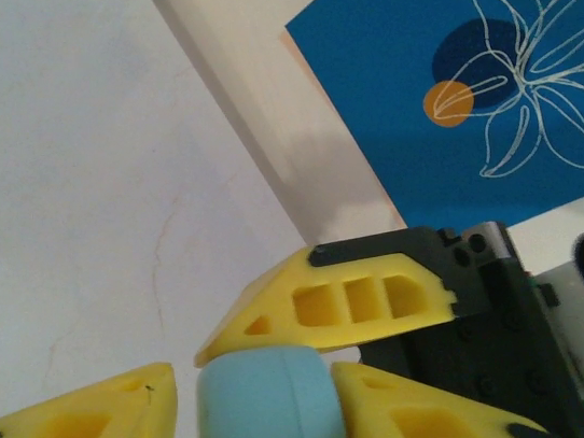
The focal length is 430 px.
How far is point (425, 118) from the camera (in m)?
0.587
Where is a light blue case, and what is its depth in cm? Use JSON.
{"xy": [272, 428], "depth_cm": 7.0}
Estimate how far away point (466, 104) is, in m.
0.559
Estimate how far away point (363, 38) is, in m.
0.592
